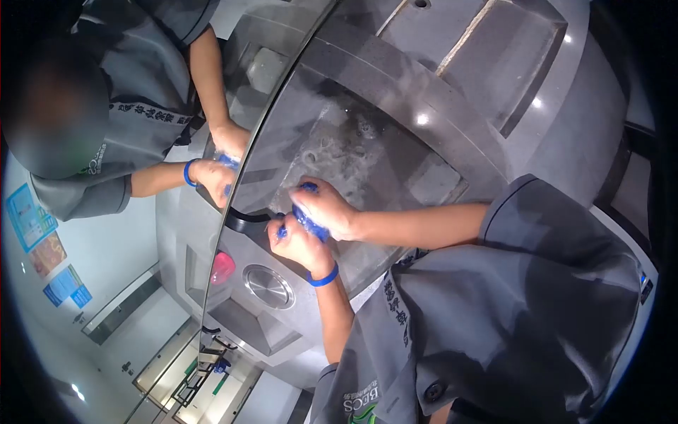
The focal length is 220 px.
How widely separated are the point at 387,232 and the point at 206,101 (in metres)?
0.375

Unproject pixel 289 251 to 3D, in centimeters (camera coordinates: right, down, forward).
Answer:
(-7.0, 6.4, 33.0)

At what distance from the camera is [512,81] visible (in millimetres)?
323

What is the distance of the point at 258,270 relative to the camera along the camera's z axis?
0.677 metres

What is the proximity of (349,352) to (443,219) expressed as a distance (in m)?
0.236

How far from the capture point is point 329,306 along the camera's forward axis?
0.337 meters

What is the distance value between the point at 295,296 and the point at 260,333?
702 millimetres

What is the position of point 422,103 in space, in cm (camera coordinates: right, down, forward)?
(17.0, -20.6, 36.3)

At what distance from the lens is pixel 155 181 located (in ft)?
1.091

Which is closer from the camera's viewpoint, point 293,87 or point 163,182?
point 163,182

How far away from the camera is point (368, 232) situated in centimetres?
30.8

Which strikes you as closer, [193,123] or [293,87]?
[293,87]

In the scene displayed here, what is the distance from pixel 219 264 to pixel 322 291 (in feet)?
1.663

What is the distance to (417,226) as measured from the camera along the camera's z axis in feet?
0.953

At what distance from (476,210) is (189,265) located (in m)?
1.064

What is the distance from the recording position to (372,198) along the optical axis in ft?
2.029

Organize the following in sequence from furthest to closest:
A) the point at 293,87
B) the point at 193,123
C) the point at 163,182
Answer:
the point at 193,123 > the point at 293,87 > the point at 163,182

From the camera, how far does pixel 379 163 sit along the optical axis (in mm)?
599

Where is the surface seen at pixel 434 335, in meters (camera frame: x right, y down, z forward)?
(0.096, 0.121, 0.168)

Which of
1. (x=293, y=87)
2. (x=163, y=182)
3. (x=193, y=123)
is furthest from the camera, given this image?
(x=193, y=123)

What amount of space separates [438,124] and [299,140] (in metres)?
0.401

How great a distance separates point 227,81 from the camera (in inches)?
17.36
